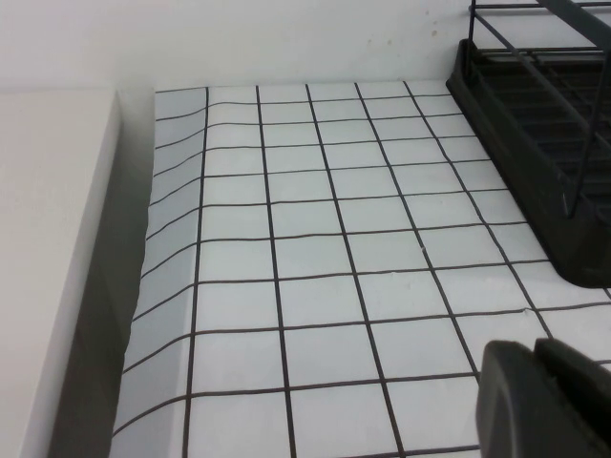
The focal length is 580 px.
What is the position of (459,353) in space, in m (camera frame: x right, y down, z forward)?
(0.085, 0.067, 0.327)

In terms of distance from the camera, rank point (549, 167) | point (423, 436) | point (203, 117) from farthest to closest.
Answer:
point (203, 117), point (549, 167), point (423, 436)

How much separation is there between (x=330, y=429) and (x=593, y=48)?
51.5 centimetres

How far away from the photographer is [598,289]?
36.7 cm

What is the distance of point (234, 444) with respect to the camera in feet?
0.931

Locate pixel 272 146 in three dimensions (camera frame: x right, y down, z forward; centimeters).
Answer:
(-3.1, -7.8, 51.2)

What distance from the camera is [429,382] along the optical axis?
12.28 inches

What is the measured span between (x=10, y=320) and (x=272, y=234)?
0.173 metres

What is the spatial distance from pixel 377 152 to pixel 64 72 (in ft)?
1.076

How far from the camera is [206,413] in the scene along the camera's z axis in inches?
11.71

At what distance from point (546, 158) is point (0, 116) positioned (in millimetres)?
483

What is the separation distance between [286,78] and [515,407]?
55.8 centimetres

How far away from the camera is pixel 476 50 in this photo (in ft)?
1.921

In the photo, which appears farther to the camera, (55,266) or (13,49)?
(13,49)

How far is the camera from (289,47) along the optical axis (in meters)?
0.590

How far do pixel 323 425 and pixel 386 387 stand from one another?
4.1 centimetres

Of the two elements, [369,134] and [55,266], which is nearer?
[55,266]

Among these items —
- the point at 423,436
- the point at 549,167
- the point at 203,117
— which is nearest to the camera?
the point at 423,436

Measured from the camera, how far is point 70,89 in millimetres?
600

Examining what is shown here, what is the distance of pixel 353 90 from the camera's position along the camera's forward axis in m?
0.604

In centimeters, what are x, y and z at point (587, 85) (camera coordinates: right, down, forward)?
(27.0, -14.5, 56.6)

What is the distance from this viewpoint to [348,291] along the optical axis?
36.6 cm

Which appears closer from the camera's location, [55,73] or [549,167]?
[549,167]
